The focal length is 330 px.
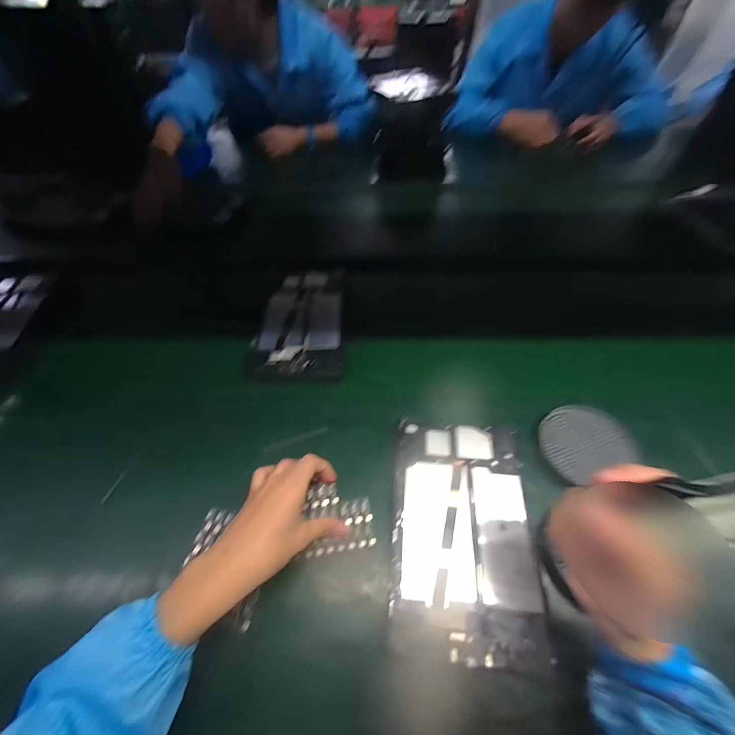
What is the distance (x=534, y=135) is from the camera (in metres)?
0.937

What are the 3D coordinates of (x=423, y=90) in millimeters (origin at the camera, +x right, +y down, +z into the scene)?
(142, -696, 829)

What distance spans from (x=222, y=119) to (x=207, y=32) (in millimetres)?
216

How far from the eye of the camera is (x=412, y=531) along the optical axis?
0.366 m

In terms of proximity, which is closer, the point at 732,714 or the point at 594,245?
the point at 732,714

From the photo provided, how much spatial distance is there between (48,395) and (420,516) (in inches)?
26.48

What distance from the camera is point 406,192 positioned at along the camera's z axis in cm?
92.2

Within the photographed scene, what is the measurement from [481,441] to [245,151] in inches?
45.41

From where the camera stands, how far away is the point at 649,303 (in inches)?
46.70

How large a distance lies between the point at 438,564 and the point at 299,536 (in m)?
0.149

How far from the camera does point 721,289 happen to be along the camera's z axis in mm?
1014

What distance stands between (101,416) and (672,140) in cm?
180.8

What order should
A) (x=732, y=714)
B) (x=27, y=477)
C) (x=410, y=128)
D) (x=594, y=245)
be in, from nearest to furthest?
(x=732, y=714), (x=27, y=477), (x=410, y=128), (x=594, y=245)

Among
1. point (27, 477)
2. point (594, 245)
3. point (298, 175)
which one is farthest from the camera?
point (594, 245)

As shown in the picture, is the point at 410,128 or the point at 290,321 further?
the point at 410,128

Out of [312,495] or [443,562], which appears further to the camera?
[312,495]

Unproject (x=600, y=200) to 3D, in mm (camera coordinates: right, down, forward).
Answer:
(919, -659, 1298)

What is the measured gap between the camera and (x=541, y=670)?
0.292m

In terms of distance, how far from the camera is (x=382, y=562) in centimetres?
37.1

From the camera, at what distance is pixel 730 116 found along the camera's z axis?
37.46 inches

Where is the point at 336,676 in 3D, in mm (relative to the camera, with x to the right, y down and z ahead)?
(-30, 300, 320)

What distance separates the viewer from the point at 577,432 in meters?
0.451

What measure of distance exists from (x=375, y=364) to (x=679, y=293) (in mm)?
1159
